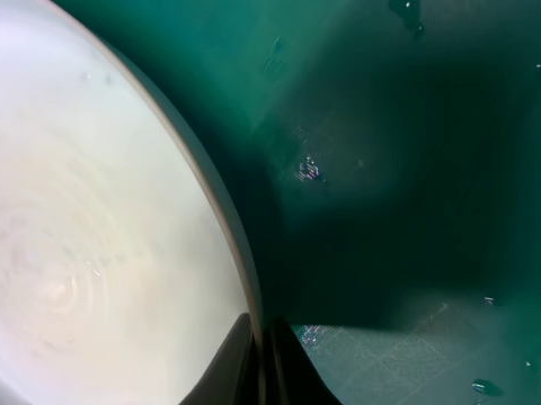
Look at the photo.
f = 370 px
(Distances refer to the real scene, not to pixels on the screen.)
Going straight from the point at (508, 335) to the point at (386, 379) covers 32 millimeters.
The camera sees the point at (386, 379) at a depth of 98 millimeters.
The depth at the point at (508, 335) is 85 millimeters.
